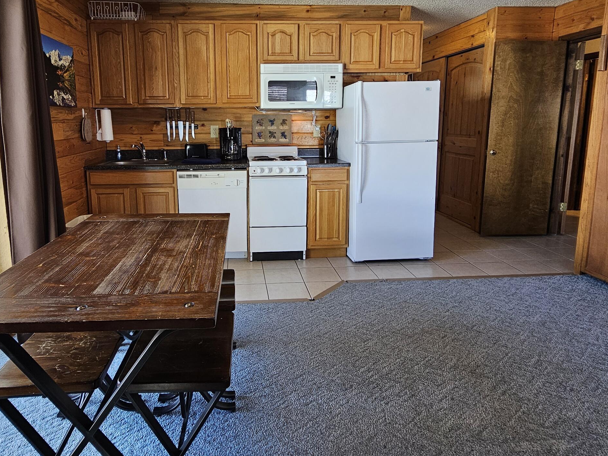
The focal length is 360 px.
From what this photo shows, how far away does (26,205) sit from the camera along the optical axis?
6.13 feet

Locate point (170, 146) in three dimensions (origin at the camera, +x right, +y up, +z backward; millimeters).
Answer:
(-1421, 871, -3598)

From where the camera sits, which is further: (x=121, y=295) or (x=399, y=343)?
(x=399, y=343)

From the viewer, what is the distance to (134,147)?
139 inches

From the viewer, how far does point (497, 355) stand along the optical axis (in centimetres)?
223

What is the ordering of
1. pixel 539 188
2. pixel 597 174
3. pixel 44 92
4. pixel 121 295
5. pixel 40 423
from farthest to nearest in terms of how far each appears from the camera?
pixel 539 188 > pixel 597 174 > pixel 44 92 > pixel 40 423 > pixel 121 295

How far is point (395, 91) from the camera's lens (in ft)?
10.1

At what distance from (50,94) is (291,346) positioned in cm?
230

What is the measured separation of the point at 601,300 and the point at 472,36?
298cm

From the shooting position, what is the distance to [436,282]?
3122mm

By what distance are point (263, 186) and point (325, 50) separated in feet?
4.83

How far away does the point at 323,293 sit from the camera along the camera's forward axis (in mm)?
2855

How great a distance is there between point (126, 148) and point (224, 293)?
8.39 ft

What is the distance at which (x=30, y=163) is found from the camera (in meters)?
1.83

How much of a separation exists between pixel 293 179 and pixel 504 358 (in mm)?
1953

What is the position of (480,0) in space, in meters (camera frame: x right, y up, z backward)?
(1.68, 2.23, -3.45)

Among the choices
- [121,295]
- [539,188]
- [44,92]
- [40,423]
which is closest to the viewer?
[121,295]

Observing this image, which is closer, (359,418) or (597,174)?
(359,418)

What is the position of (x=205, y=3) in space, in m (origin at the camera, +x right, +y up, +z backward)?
(-0.99, 2.22, -3.22)

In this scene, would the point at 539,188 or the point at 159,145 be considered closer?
the point at 159,145

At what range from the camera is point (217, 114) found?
11.8 feet

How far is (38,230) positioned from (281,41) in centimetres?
260

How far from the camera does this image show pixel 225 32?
315cm
